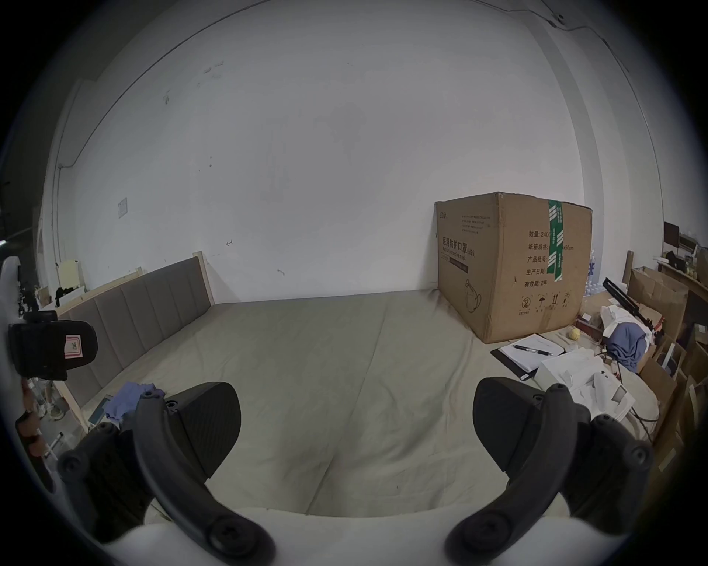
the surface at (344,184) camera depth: 1038 millimetres
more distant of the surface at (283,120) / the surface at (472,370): The surface at (283,120)
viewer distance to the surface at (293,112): 912 millimetres
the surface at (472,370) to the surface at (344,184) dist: 1018 millimetres
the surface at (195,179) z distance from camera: 1039 millimetres
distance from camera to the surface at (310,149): 983 millimetres
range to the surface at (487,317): 603 millimetres
